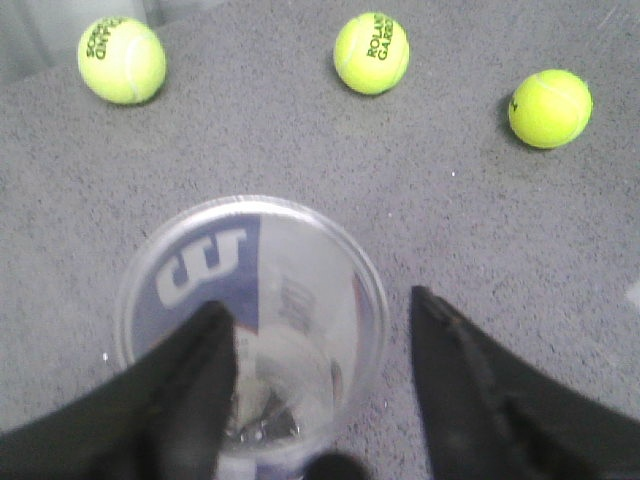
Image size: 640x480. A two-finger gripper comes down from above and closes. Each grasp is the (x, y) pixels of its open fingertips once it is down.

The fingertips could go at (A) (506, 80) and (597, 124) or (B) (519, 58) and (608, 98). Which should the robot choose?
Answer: A

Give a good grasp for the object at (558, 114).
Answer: [[518, 78], [579, 145]]

